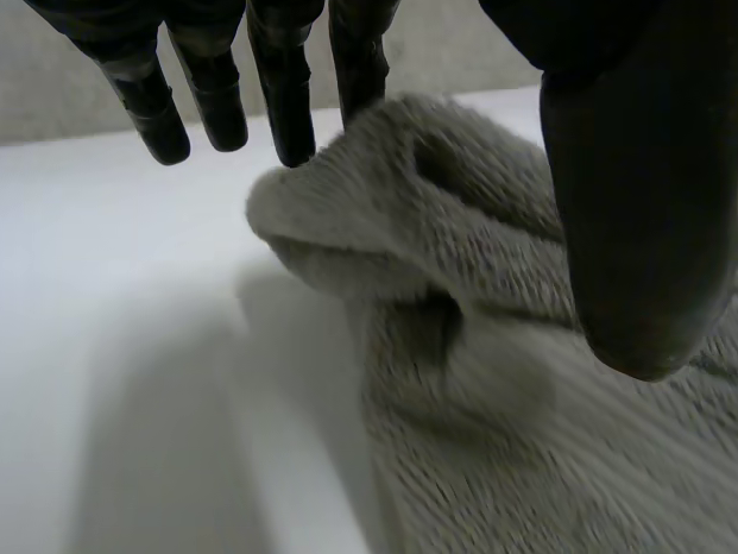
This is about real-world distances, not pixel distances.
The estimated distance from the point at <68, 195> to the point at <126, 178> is 0.06 meters.
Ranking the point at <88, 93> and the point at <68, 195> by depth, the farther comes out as the point at <88, 93>.
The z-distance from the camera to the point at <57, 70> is 0.53 meters.
